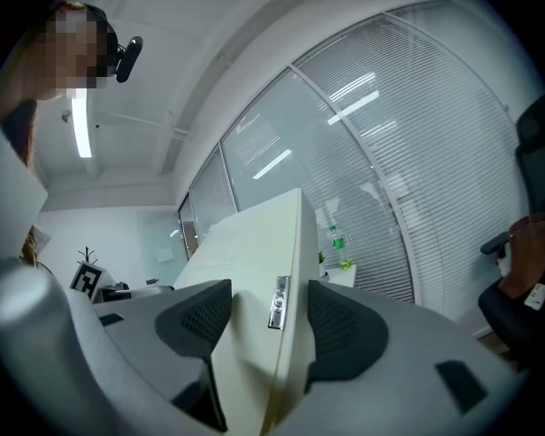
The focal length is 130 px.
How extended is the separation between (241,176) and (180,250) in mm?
2116

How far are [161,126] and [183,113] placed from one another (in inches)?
20.34

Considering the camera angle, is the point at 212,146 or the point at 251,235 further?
the point at 212,146

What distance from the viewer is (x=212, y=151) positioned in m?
1.471

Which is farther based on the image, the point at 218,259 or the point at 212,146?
the point at 212,146

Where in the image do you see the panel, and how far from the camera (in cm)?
[264,286], 10.1 cm

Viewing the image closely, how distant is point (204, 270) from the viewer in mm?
146

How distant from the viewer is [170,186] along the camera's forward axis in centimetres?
268.8

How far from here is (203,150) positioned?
5.272 feet

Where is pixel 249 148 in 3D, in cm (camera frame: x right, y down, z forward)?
(-19.7, -61.4, 108.7)

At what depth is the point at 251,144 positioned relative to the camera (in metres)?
1.068

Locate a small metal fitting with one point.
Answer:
[277,304]

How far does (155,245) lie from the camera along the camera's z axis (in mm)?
1959

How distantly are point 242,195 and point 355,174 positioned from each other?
88.9 centimetres

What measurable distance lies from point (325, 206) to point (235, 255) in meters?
0.711

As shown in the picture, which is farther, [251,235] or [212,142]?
[212,142]

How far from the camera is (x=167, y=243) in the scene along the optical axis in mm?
2133

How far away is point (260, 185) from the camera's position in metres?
1.035

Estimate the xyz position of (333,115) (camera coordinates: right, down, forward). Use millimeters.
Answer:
(368, -613, 642)
